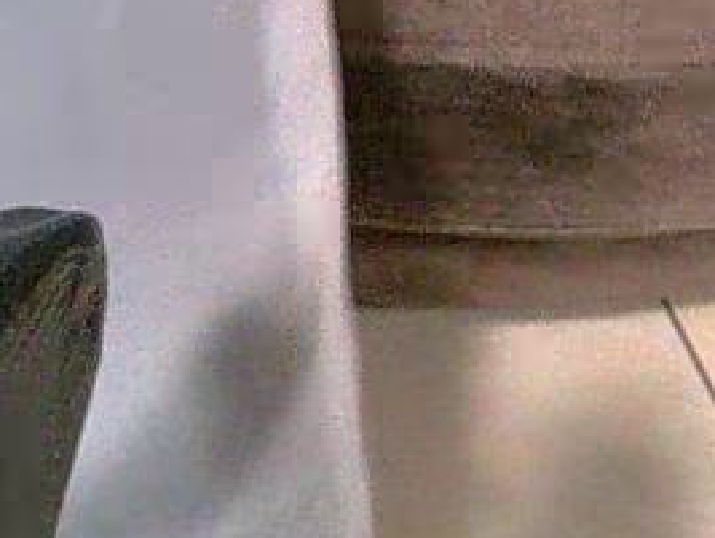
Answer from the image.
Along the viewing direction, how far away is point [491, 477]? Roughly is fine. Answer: roughly 53 centimeters
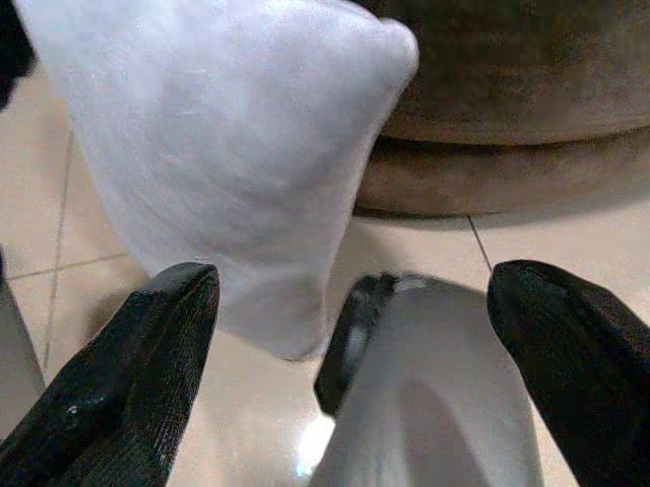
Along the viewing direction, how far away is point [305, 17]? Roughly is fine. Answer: roughly 15 centimeters
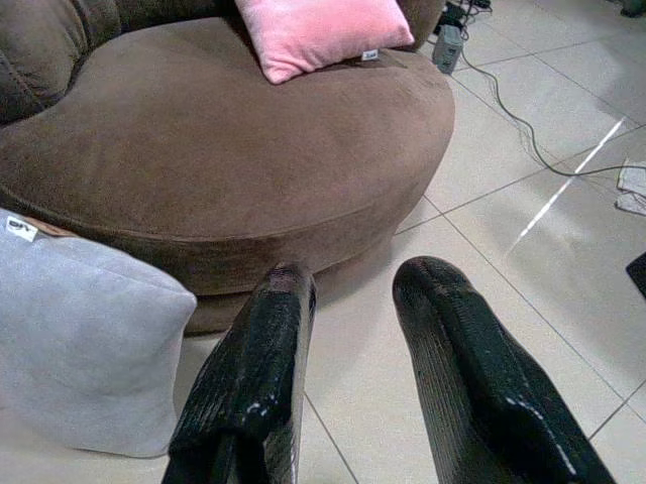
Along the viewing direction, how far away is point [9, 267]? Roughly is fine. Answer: roughly 40 centimeters
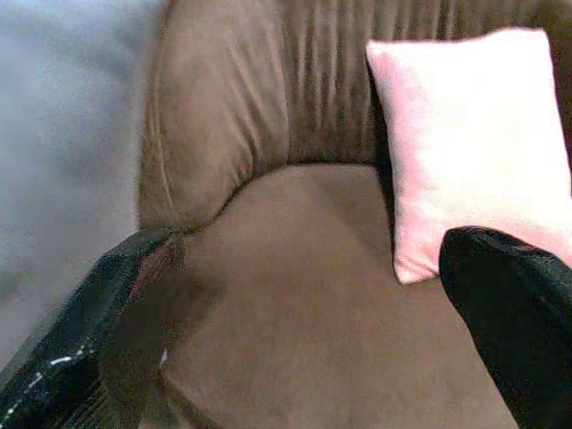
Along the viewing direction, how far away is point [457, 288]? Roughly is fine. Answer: roughly 10 centimeters
